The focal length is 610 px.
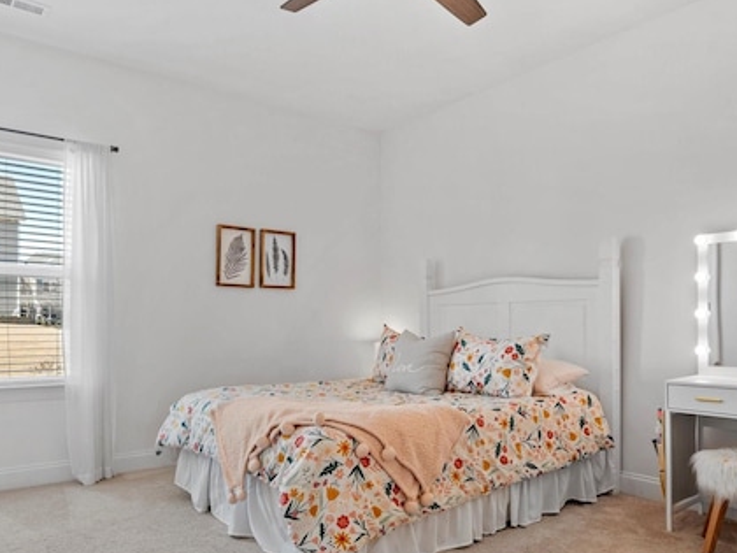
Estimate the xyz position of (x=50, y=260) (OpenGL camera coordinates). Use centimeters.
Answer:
(-208, 10, -392)

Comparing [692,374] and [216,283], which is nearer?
[692,374]

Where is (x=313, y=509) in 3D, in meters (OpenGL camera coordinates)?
(-0.21, -0.89, -2.24)

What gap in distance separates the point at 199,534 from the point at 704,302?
292 cm

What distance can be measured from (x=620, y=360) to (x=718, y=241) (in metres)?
0.88

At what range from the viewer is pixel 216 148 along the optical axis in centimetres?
465

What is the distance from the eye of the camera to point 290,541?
248cm

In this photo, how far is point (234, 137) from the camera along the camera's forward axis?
4.75 meters

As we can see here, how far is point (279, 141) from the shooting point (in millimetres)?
5005

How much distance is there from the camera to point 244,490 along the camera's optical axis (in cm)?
267

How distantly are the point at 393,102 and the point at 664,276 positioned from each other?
8.11 feet

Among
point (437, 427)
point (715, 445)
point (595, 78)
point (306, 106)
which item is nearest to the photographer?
point (437, 427)

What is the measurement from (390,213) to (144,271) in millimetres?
2245

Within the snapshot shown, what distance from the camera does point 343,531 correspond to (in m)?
2.26

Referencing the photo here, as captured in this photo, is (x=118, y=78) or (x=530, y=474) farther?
(x=118, y=78)

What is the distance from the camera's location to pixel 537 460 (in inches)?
121

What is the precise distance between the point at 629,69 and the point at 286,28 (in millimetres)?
2084

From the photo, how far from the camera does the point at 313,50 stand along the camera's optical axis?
403 centimetres

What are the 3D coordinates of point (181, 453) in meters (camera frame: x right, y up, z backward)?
(-1.13, -1.07, -3.55)

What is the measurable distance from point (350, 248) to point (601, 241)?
7.20 ft

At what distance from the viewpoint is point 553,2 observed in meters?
3.49

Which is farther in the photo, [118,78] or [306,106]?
[306,106]

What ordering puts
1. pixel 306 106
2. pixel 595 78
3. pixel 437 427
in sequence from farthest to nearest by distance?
pixel 306 106 → pixel 595 78 → pixel 437 427
